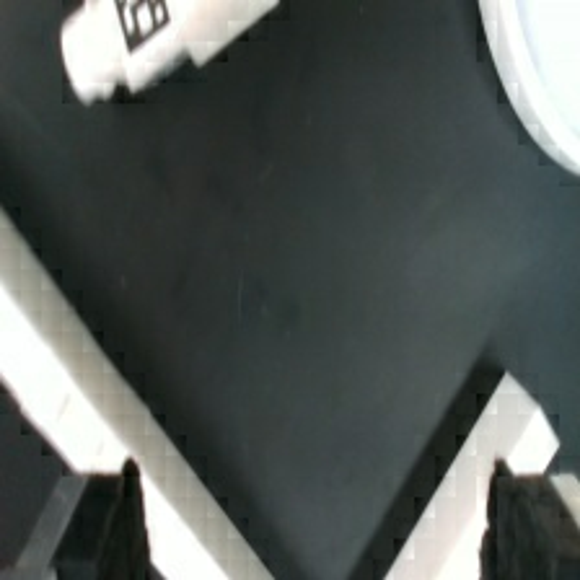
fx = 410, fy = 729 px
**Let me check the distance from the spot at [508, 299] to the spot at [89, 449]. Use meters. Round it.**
0.23

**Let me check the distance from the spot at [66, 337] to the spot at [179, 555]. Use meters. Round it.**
0.08

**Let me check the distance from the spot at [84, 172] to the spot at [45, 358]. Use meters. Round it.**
0.05

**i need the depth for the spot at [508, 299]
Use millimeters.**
244

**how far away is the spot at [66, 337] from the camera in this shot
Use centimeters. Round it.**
20

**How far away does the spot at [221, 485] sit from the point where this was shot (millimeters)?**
239

